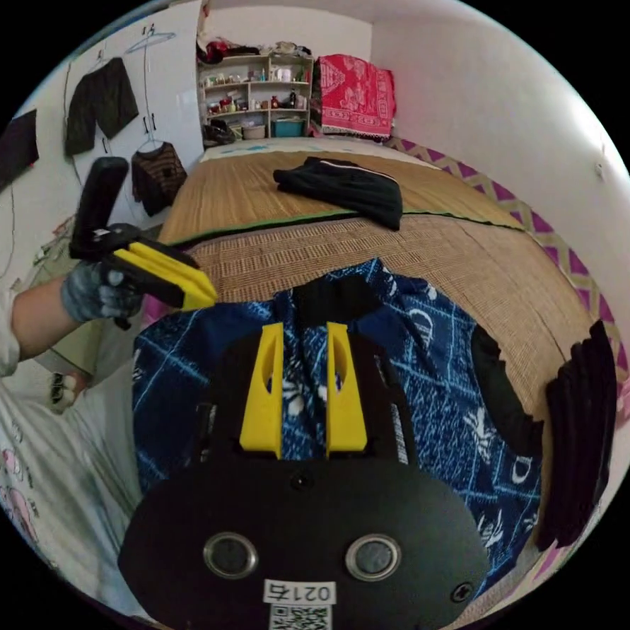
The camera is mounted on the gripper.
Query: nearer the camera? the surface at 333,150 or the surface at 367,287
Answer in JSON.
Result: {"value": "surface at 367,287"}
Query: How far from the camera would you say the surface at 444,376 is in inches? Answer in JSON.
Result: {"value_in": 7.6}
Query: How far is it from the surface at 423,397 over to the surface at 444,376 in inches? Answer in JSON.
Result: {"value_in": 1.7}
Query: The surface at 471,372 from the surface at 367,287, distance in inches? Answer in JSON.
Result: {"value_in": 7.0}
